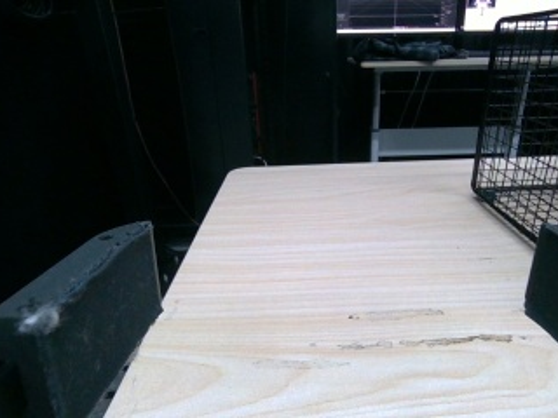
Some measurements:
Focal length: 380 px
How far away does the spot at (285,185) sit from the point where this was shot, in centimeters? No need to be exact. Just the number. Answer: 44
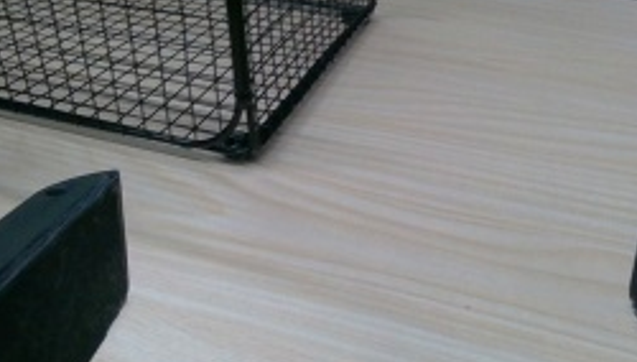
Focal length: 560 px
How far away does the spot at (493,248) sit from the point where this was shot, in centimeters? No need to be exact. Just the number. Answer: 22
